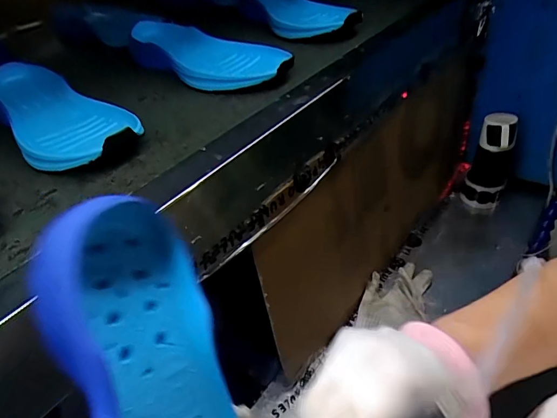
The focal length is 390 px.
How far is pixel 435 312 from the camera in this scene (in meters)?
0.70

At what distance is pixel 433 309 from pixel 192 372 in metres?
0.58

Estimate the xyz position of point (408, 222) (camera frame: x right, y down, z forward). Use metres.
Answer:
(0.270, 0.028, 0.815)

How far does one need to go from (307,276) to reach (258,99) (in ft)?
0.86

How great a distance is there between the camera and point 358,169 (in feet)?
1.91

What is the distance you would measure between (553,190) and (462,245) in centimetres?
26.2

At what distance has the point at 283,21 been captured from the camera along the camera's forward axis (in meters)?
0.60

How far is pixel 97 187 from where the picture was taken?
1.170 feet

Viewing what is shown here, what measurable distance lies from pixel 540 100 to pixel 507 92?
0.06m

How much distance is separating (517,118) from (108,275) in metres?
0.81

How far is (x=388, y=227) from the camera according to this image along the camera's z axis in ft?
2.53

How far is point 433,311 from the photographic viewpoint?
694 mm

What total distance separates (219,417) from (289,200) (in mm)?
266

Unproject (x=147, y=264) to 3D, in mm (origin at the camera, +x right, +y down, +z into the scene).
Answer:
(-75, 32, 224)

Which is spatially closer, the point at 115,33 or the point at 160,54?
the point at 160,54

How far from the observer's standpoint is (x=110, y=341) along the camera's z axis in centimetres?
19.4

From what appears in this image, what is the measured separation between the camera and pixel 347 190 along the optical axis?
1.906ft

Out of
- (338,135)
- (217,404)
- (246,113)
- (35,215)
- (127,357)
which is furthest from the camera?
(338,135)

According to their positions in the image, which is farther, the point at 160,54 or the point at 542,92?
the point at 542,92

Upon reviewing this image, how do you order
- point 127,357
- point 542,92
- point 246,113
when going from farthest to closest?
point 542,92 > point 246,113 > point 127,357

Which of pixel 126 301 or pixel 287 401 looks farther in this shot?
pixel 287 401

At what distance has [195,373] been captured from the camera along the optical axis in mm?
222

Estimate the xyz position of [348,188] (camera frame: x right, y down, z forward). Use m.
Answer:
(0.104, -0.030, 0.582)
